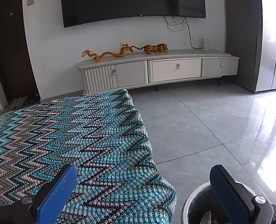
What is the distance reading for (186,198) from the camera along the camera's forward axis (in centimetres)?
63.8

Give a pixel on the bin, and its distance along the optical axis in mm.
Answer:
(187,209), 353 mm

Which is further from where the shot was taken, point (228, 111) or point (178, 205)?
point (228, 111)

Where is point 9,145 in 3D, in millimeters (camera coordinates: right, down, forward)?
(-349, 83, 319)

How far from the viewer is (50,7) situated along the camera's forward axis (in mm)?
1198

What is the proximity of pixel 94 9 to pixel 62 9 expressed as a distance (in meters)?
0.327

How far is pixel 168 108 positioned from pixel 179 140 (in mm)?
427

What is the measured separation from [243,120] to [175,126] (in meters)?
0.609

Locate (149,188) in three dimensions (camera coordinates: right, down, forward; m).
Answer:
(0.015, 0.106, 0.205)

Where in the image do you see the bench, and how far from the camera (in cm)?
(84, 147), 29.7 cm

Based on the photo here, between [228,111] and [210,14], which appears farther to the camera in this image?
[210,14]

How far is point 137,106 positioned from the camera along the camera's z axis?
143.5 cm

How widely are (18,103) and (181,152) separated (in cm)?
213.2

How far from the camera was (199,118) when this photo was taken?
3.948ft

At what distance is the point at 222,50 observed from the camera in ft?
6.107

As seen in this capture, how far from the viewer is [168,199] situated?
196 mm

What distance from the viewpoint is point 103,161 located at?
26.2cm

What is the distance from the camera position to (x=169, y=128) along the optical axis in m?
1.123

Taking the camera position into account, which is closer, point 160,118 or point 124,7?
point 160,118
